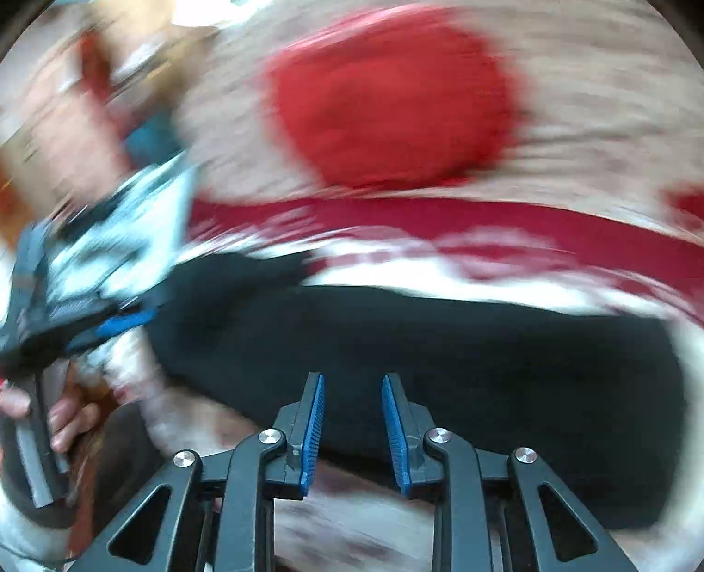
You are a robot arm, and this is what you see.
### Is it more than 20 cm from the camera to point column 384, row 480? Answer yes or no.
no

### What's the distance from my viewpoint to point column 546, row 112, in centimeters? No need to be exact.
29 cm

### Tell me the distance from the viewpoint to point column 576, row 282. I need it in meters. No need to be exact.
0.17 m

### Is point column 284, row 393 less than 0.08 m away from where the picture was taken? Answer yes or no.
no

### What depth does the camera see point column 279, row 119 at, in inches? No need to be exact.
16 in

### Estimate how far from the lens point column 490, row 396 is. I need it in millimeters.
138 mm

